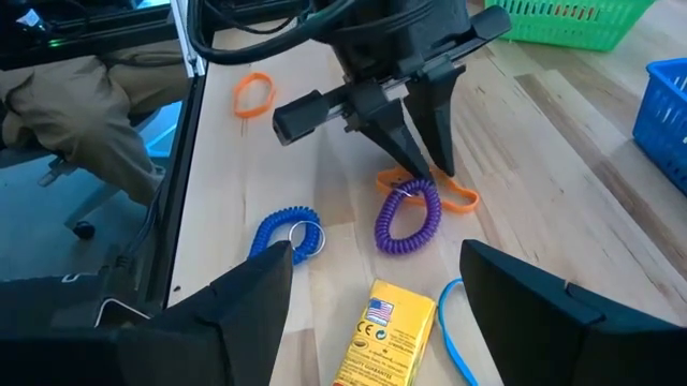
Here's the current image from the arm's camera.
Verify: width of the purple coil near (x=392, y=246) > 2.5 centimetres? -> yes
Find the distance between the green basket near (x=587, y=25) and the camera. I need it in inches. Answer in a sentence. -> Seen from the camera, the green basket near (x=587, y=25) lies at a depth of 13.3 inches.
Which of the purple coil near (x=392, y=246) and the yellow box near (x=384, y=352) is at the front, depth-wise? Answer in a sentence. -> The nearer to the camera, of the purple coil near (x=392, y=246) and the yellow box near (x=384, y=352), is the yellow box.
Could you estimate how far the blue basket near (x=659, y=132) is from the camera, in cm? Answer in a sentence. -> In this image, the depth of the blue basket near (x=659, y=132) is roughly 24.4 centimetres.
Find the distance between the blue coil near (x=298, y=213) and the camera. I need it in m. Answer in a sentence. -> The camera is separated from the blue coil near (x=298, y=213) by 0.253 metres.
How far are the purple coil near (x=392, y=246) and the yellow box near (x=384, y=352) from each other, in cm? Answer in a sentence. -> In the real scene, the purple coil near (x=392, y=246) and the yellow box near (x=384, y=352) are separated by 6.9 centimetres, point to point.
